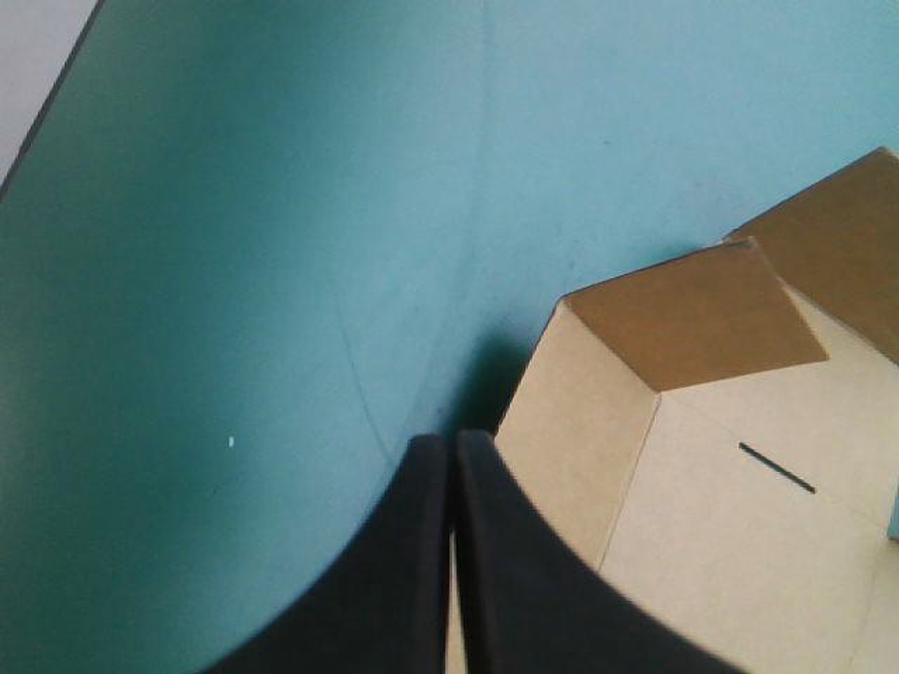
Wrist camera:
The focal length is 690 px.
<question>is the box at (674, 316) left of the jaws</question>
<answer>No.</answer>
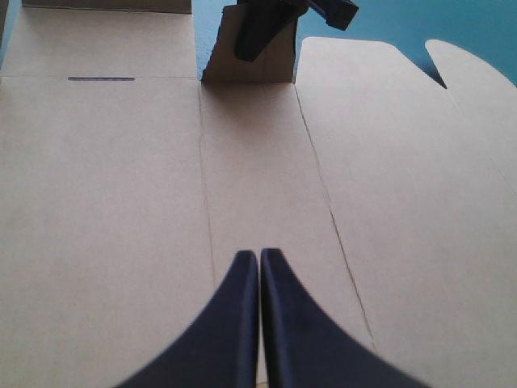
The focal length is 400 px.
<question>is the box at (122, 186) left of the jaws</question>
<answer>Yes.</answer>
